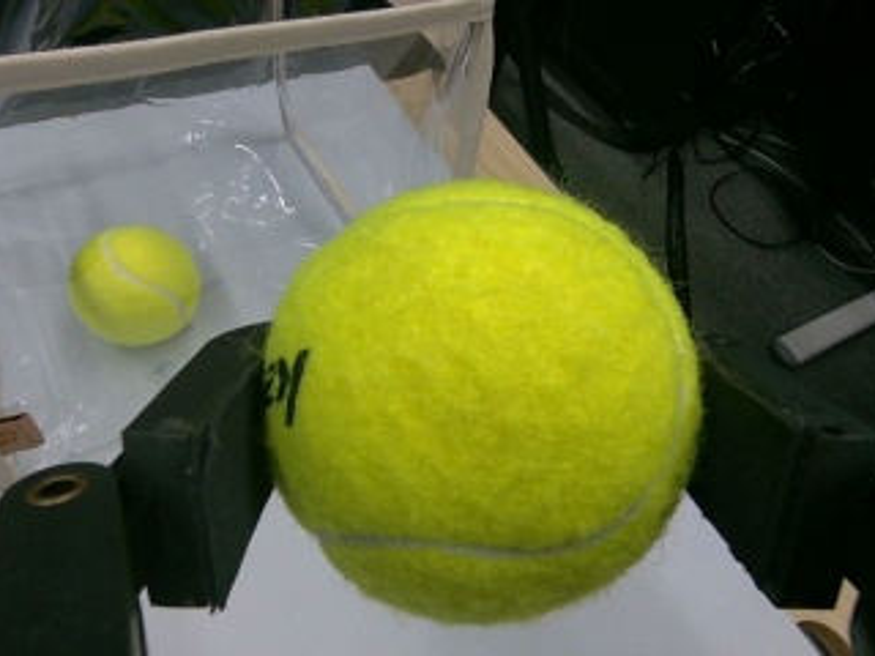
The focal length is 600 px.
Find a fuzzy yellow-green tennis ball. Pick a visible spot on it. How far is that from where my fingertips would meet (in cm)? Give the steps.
Where the fingertips would meet: at (467, 362), depth ≈ 11.2 cm
Fuzzy yellow-green tennis ball: at (482, 362), depth ≈ 7.1 cm
Forward = object depth - fingertip depth = 7.1 - 11.2 = -4.1 cm
Right of the fingertips ≈ -0.1 cm
Down from the fingertips ≈ -0.2 cm
Distance = √(forward² + right² + down²) = √((-4.1)² + (-0.1)² + (-0.2)²) = 4.1 cm
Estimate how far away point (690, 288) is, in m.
1.357
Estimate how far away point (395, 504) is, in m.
0.072
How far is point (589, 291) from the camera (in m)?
0.076
